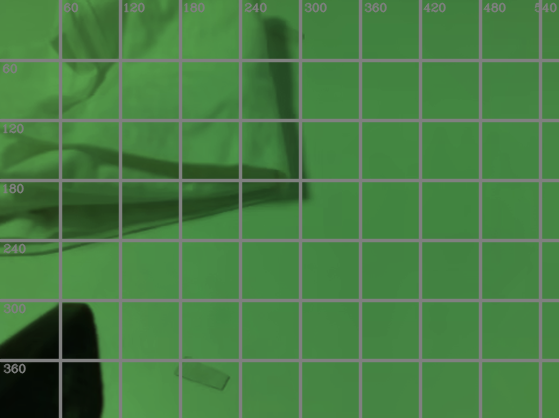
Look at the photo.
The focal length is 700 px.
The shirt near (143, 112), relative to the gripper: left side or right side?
The shirt near (143, 112) is positioned to the gripper's left.

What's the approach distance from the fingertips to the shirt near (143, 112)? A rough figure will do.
The approach depth from the fingertips to the shirt near (143, 112) is about 34 cm.

